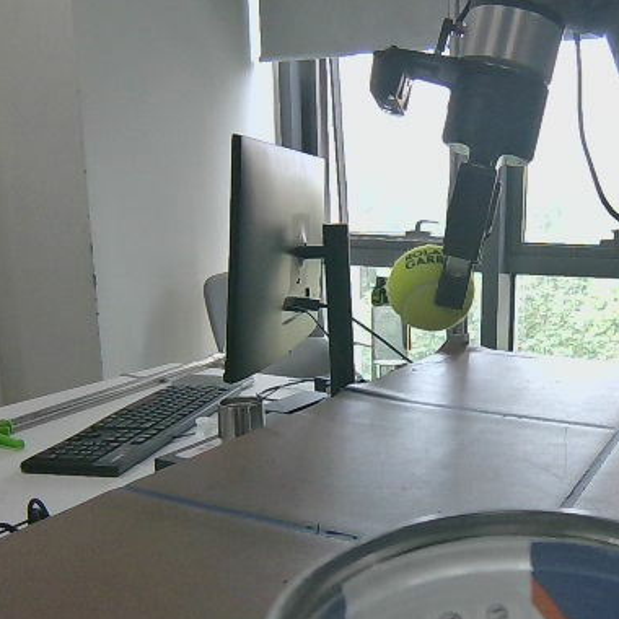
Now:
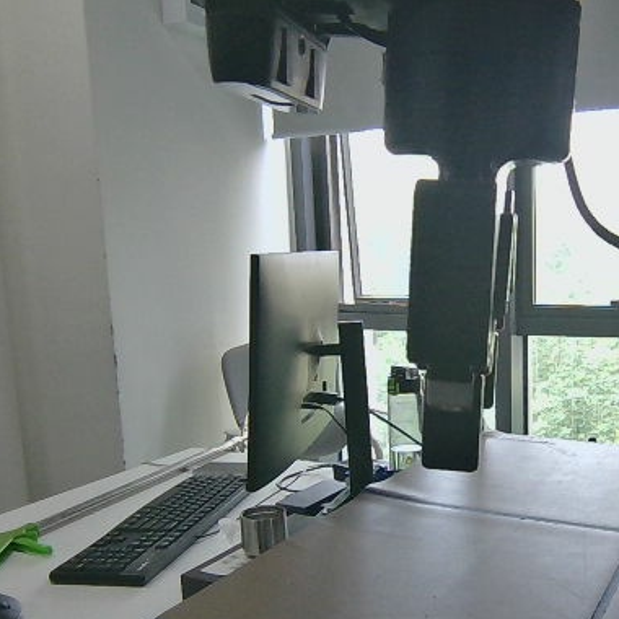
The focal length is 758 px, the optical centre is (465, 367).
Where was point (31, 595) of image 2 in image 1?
[2, 482]
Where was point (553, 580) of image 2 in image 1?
[532, 463]
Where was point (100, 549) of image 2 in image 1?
[73, 443]
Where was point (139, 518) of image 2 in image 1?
[114, 419]
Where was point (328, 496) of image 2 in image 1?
[307, 403]
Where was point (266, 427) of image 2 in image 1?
[245, 323]
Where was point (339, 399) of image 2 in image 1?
[322, 305]
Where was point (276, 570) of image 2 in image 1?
[251, 450]
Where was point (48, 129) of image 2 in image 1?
[25, 37]
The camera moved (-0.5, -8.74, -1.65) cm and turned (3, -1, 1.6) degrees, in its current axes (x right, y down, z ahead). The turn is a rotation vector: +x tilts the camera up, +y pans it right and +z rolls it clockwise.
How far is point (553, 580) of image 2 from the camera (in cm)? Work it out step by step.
Match in image 1: (532, 463)
Lens distortion: small
Without the rotation = (532, 463) rotated by (-3, 1, -1.6) degrees = (549, 502)
Parallax in y = 502 - 580 = -78 px
Pixels from centre = 502 - 367 = 135 px
Depth = (focal length · move down - pixels from centre · move ahead) / parallax = (758 · (-8.74) - 135 · (-1.65)) / (-78) = (-6624.92 - (-222.75)) / (-78) = -6402.17 / (-78) = 82.1 cm
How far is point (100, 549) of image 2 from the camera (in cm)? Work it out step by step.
Match in image 1: (73, 443)
Lens distortion: small
Without the rotation = (73, 443) rotated by (-3, 1, -1.6) degrees = (90, 493)
Parallax in y = 493 - 549 = -56 px
Pixels from centre = 493 - 367 = 126 px
Depth = (focal length · move down - pixels from centre · move ahead) / parallax = (758 · (-8.74) - 126 · (-1.65)) / (-56) = (-6624.92 - (-207.9)) / (-56) = -6417.02 / (-56) = 114.6 cm
